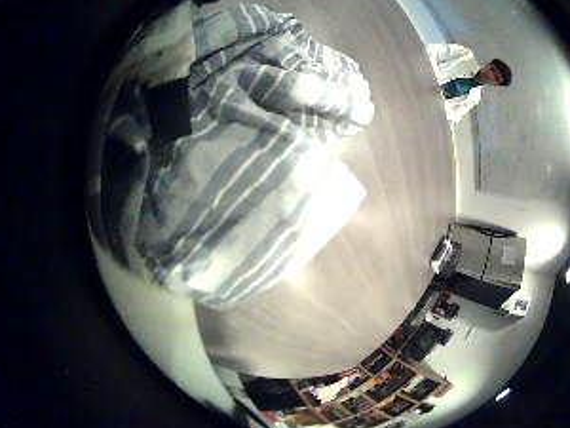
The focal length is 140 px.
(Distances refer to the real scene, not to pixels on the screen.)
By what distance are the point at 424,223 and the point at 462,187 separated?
167.4cm

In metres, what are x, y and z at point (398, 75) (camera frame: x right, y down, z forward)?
(0.237, -0.331, 0.158)

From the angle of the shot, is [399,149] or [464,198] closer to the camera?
[399,149]

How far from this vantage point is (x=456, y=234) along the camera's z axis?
1.00 metres

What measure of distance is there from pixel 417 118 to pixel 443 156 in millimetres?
283

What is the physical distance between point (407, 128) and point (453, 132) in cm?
152.5

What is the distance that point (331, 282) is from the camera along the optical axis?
24.5 centimetres

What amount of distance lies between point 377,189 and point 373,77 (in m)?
0.23

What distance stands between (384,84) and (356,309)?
52.8 cm

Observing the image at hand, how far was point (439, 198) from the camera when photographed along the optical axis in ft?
1.08

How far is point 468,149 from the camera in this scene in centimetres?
50.4

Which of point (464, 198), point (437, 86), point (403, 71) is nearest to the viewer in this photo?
point (403, 71)

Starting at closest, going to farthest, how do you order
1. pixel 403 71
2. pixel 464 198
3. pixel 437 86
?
pixel 403 71, pixel 437 86, pixel 464 198

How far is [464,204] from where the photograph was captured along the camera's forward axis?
835mm

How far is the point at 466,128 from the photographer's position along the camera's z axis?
0.41m

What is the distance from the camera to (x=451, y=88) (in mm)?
228

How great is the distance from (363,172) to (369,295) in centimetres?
30.9

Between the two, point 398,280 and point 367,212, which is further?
point 398,280

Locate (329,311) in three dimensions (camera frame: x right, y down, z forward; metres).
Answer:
(0.074, 0.206, 0.267)

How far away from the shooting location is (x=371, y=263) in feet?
0.88

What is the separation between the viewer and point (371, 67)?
14.7cm

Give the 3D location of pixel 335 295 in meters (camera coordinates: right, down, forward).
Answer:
(0.085, 0.165, 0.258)

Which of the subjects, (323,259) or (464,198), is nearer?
(323,259)
